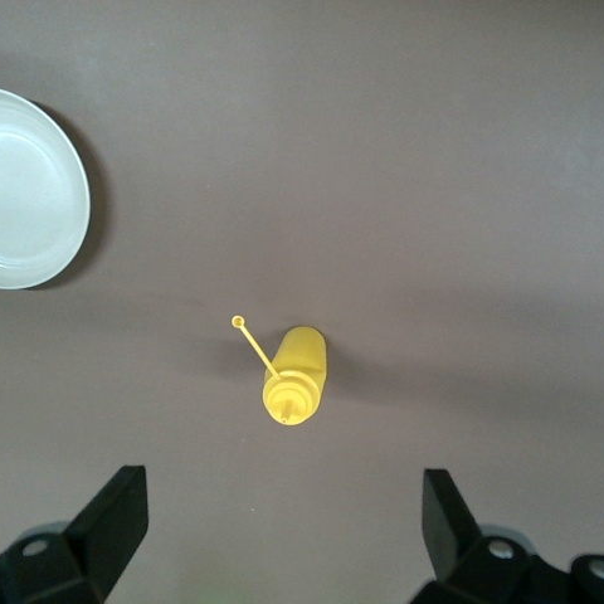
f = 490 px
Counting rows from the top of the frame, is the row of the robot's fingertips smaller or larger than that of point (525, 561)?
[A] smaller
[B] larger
A
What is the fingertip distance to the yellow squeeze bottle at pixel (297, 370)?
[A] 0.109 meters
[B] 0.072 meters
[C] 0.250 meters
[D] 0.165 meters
C
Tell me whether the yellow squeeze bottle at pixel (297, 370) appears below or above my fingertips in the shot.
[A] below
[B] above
B
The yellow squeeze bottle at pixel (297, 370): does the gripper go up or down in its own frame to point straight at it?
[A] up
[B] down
B
